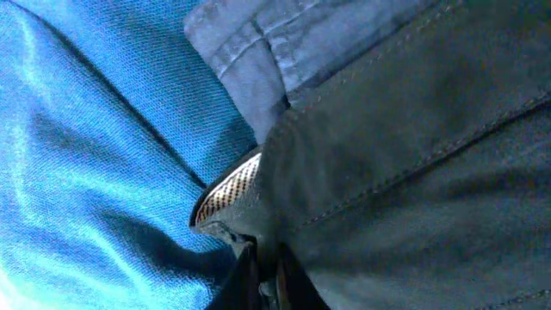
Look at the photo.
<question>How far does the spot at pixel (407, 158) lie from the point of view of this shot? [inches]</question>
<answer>4.1 inches</answer>
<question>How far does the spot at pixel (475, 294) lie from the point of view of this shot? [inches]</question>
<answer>4.2 inches</answer>
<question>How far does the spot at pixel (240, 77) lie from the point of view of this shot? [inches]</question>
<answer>4.2 inches</answer>
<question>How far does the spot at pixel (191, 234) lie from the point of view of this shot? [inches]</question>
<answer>4.8 inches</answer>
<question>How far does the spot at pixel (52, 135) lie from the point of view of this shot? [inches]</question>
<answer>4.8 inches</answer>
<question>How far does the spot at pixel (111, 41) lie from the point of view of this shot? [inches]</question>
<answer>4.3 inches</answer>
